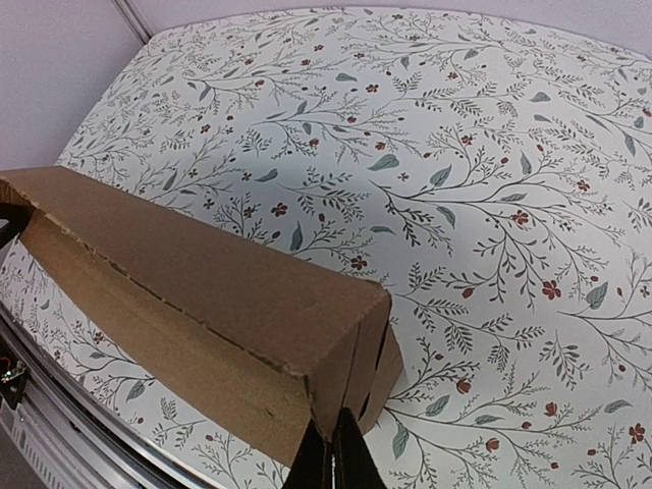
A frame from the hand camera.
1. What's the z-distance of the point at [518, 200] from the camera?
30.5 cm, roughly.
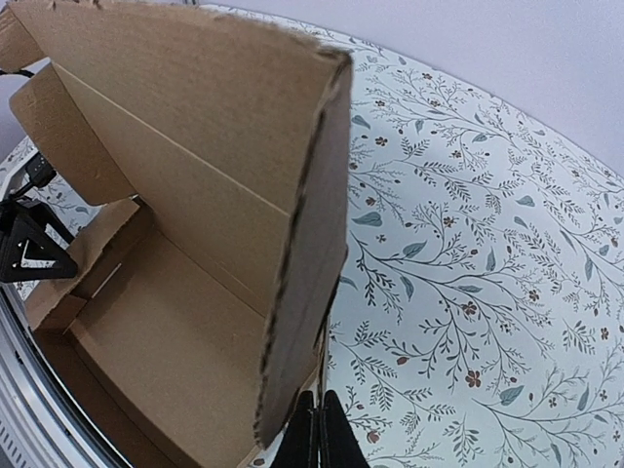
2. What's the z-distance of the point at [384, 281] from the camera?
34.0 cm, roughly.
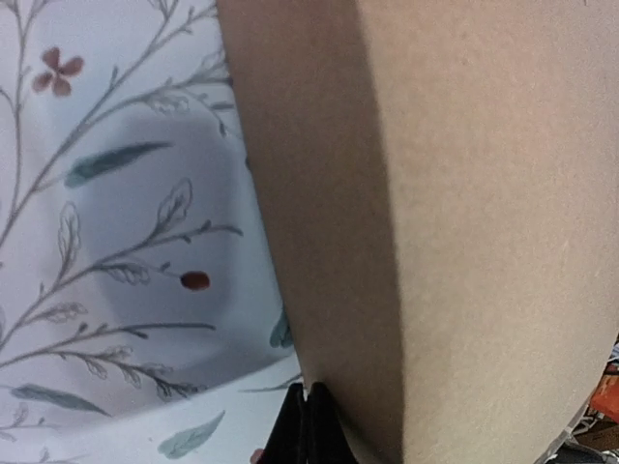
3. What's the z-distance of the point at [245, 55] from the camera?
6.9 cm, roughly.
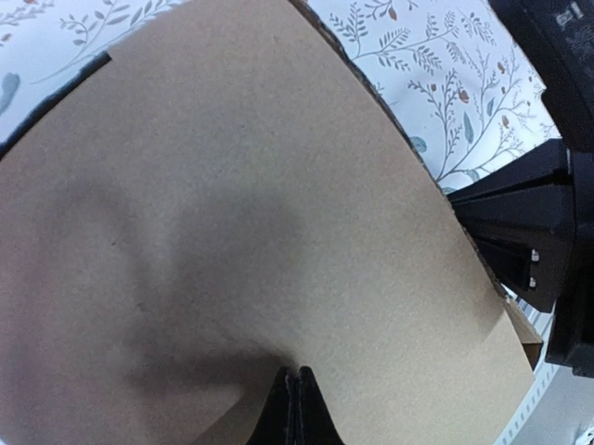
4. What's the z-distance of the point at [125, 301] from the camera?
7.8 cm, roughly.
